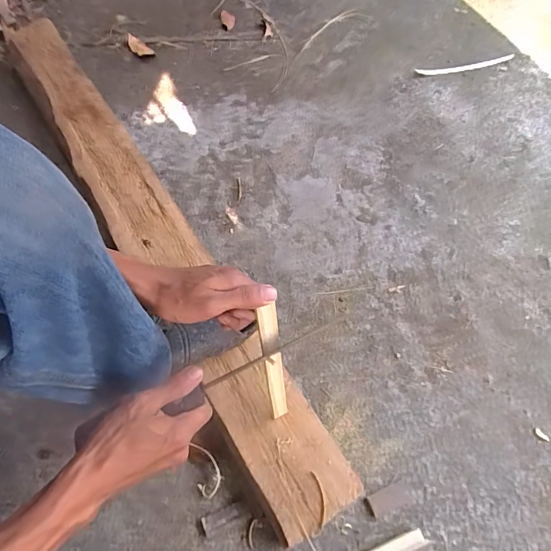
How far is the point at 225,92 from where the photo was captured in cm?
92.4

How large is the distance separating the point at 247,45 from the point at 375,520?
1.03 metres

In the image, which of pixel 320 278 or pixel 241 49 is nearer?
pixel 320 278

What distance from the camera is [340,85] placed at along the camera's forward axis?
97.0 cm

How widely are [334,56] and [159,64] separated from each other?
1.432 feet

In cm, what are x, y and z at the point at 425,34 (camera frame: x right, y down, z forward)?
(39.6, -64.2, 107.4)

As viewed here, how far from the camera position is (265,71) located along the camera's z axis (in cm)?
97.0

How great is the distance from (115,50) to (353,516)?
41.77 inches

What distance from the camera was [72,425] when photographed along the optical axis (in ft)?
1.89

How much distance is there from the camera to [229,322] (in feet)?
1.38

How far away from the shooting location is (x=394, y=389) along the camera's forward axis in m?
0.66

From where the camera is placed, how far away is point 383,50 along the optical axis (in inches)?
40.66

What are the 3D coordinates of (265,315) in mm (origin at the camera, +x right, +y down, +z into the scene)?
(-11, 40, 429)

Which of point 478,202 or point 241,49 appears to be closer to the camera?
point 478,202

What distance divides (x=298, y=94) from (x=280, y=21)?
0.29 metres

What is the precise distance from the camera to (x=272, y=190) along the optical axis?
2.661 ft

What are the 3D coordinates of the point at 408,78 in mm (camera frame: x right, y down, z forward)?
(321, -480, 986)

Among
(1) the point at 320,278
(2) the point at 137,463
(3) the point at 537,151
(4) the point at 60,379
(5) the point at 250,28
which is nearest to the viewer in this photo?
(4) the point at 60,379

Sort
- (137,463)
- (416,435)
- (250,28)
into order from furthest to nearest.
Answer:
1. (250,28)
2. (416,435)
3. (137,463)

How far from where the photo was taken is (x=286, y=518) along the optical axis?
0.52m

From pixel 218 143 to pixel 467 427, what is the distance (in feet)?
2.25

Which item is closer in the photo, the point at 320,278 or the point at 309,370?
the point at 309,370

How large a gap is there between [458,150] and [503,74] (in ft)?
1.01
